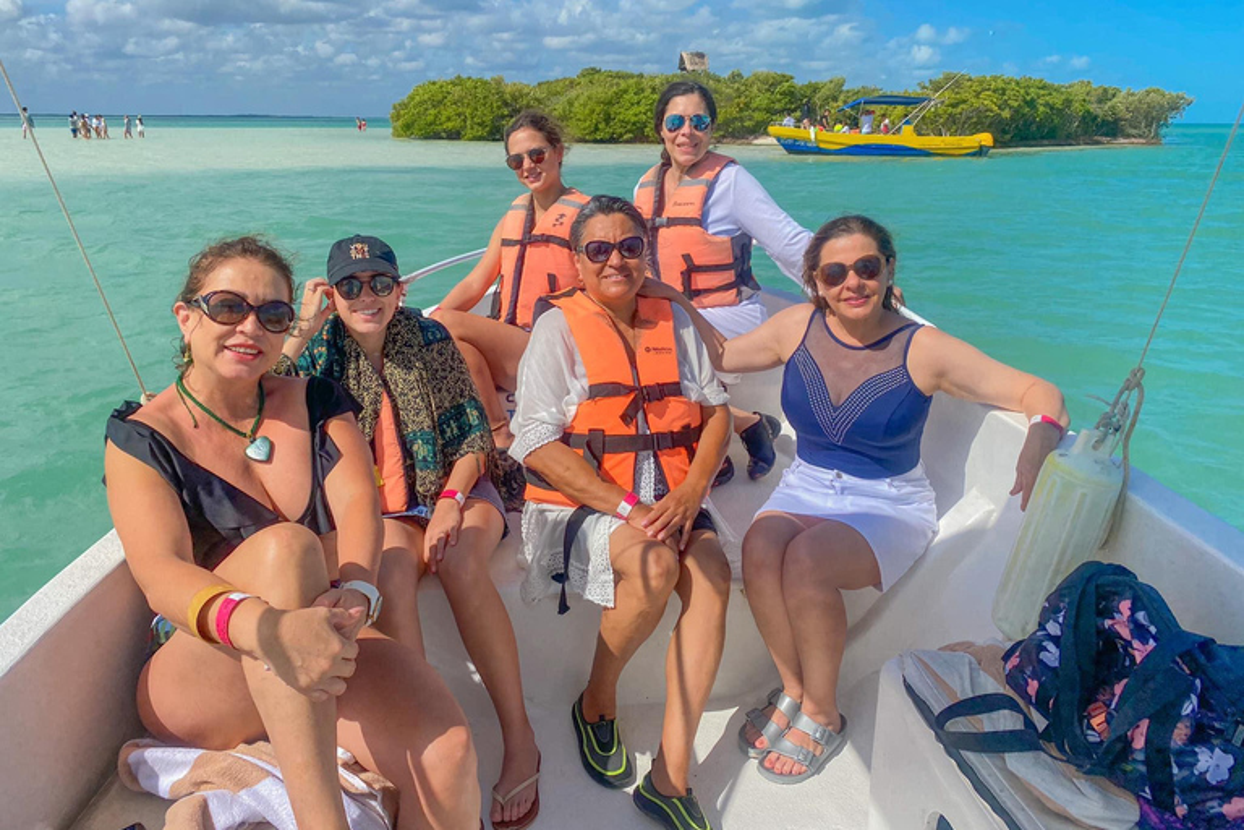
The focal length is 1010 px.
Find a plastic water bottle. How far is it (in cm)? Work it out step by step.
Position in the image: (1058, 529)
Edge pixels: (1003, 634), (1105, 436)
Size in the image = sqrt((1105 - 1003)^2 + (634 - 436)^2) = 223 px
Real size ≈ 36.3 cm
Depth = focal length * real size / size in the image = 1010 * 36.3 / 223 = 164.4 cm
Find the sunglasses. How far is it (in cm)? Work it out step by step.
Position in the image: (242, 310)
Edge pixels: (187, 303), (292, 320)
Size in the image = sqrt((292 - 187)^2 + (320 - 303)^2) = 106 px
Real size ≈ 16.3 cm
Depth = focal length * real size / size in the image = 1010 * 16.3 / 106 = 155.3 cm
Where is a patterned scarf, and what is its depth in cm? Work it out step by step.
Position in the image: (412, 394)
Edge pixels: (328, 320), (507, 488)
Size in the image = sqrt((507 - 328)^2 + (488 - 320)^2) = 245 px
Real size ≈ 47.9 cm
Depth = focal length * real size / size in the image = 1010 * 47.9 / 245 = 197.5 cm
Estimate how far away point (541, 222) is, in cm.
277.8
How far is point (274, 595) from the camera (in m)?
1.400
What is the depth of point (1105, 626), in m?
1.350
